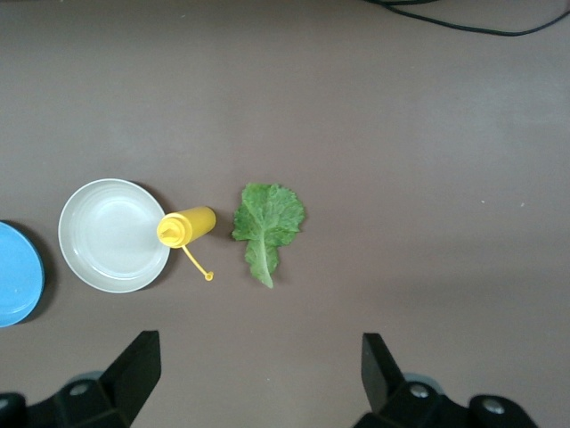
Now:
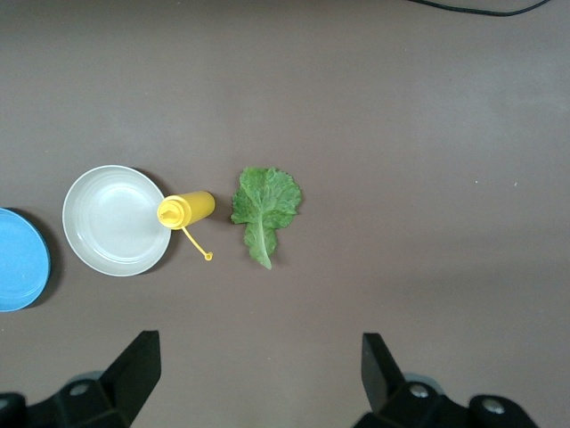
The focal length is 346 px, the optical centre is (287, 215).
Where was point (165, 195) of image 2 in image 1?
[165, 211]
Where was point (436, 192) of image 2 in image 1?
[442, 211]
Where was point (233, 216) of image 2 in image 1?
[235, 232]
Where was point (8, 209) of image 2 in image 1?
[2, 221]
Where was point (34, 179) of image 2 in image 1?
[30, 191]
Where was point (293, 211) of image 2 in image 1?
[296, 229]
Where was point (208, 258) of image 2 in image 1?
[209, 278]
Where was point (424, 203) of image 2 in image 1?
[429, 222]
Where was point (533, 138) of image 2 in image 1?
[541, 158]
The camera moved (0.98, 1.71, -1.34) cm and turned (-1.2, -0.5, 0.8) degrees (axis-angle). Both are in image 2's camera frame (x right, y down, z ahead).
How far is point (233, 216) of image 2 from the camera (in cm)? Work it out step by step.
In image 1: (235, 232)
Lens distortion: small
Without the rotation = (235, 232) rotated by (1.2, 0.5, -0.8) degrees = (238, 225)
Disparity in y = 225 - 216 = 9 px, too small to triangulate
Depth ≈ 59.9 cm
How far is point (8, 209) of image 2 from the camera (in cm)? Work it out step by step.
In image 1: (2, 221)
Lens distortion: small
Without the rotation = (2, 221) rotated by (1.2, 0.5, -0.8) degrees = (7, 218)
Disparity in y = 218 - 209 = 9 px, too small to triangulate
Depth ≈ 63.8 cm
